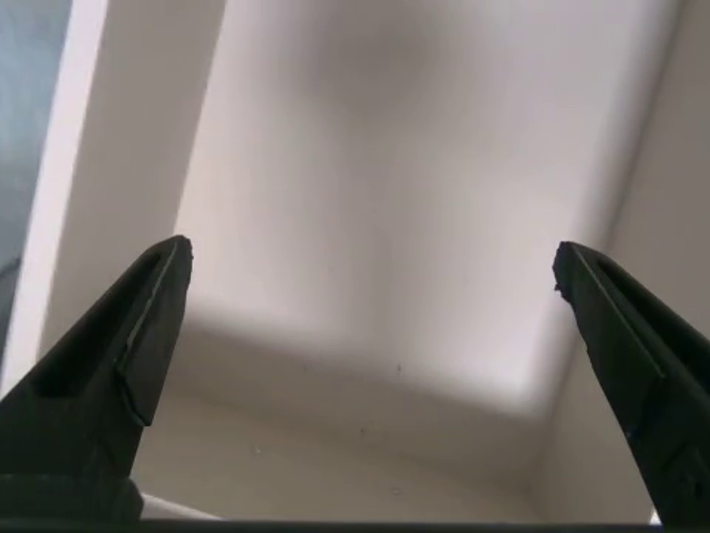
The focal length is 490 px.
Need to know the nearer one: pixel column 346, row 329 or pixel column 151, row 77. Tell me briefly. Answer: Pixel column 151, row 77 is closest.
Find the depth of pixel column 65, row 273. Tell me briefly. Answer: Approximately 9.4 inches.
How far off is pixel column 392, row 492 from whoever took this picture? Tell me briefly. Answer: That's 13.3 inches.
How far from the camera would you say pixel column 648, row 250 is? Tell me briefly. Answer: 11.3 inches from the camera.
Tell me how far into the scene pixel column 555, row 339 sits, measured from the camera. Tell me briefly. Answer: Its depth is about 14.3 inches.
